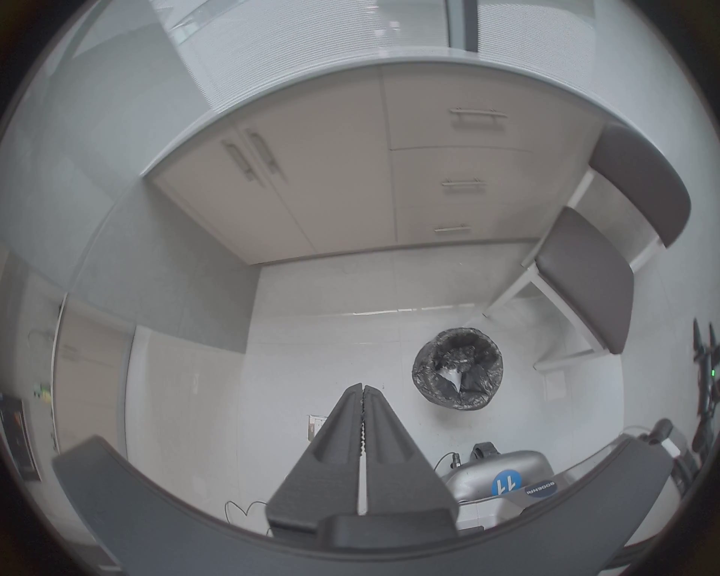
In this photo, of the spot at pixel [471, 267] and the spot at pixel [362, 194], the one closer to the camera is the spot at pixel [362, 194].
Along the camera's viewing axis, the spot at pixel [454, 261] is 896 millimetres out.
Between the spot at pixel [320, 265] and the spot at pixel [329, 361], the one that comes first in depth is the spot at pixel [329, 361].
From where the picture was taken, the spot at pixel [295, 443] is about 671 millimetres away.
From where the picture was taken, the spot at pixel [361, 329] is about 845 millimetres away.
